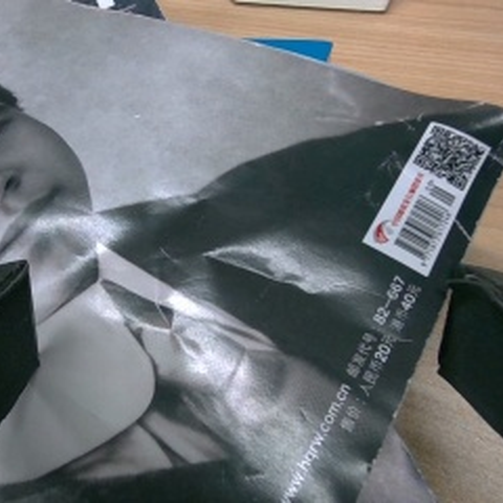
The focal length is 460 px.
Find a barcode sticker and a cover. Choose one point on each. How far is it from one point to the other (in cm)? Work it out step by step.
Barcode sticker: pixel (411, 225), depth ≈ 9.8 cm
Cover: pixel (231, 193), depth ≈ 11.2 cm
Difference across the image ≈ 3.9 cm
Depth difference = 11.2 - 9.8 = 1.4 cm
Distance = √(difference across the image² + depth difference²) = √(3.9² + 1.4²) = 4.1 cm
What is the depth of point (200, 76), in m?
0.134
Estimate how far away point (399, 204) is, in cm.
10.1
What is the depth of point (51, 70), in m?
0.152
